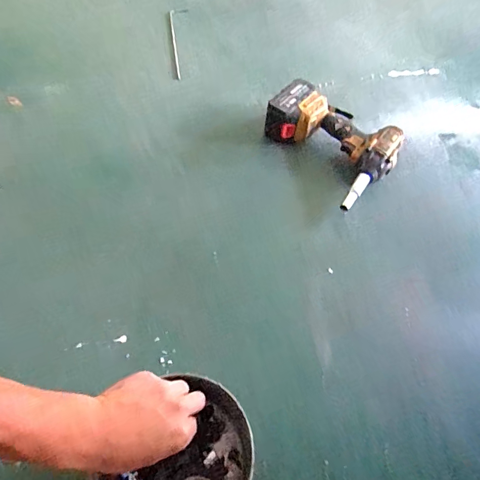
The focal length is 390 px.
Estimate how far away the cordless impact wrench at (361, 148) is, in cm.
72.4
